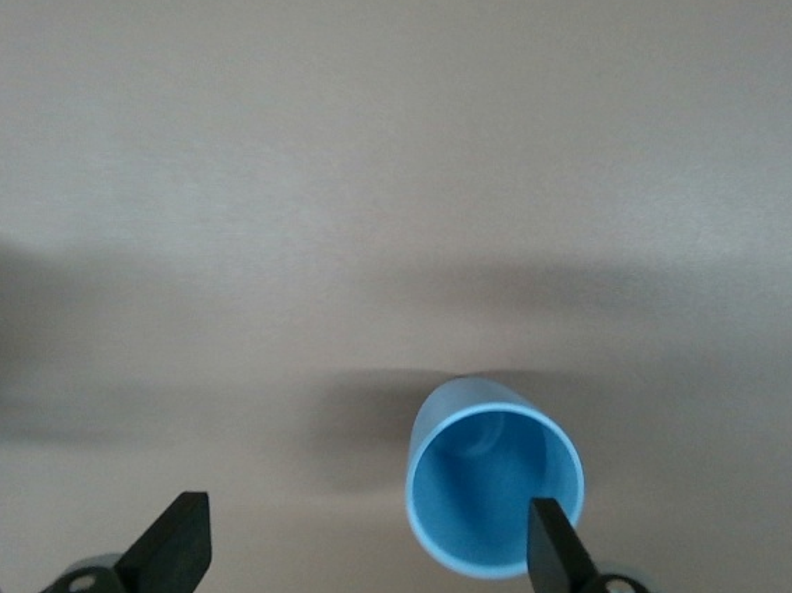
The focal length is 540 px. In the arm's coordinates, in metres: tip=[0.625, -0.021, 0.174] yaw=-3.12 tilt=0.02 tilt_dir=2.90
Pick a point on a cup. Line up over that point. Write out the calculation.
Cup: at (493, 490)
Spot straight below the gripper: (382, 398)
Offset right in the image ~ 0.061 m
Offset up in the image ~ -0.044 m
Image right, in the arm's axes = (cos(yaw), sin(yaw)) = (cos(-3.12), sin(-3.12)) = (-1.000, -0.022)
Image up, in the arm's axes = (-sin(yaw), cos(yaw)) = (0.022, -1.000)
Move = offset right * image right + offset up * image up = 0.061 * (-1.000, -0.022) + (-0.044) * (0.022, -1.000) = (-0.062, 0.043) m
Target = tip + move = (0.625, -0.021) + (-0.062, 0.043) = (0.563, 0.022) m
Length of the move = sqrt((-0.062)**2 + 0.043**2) = 0.075 m
Lined up to begin with (within 0.02 m)? 0.075 >= 0.02, so no
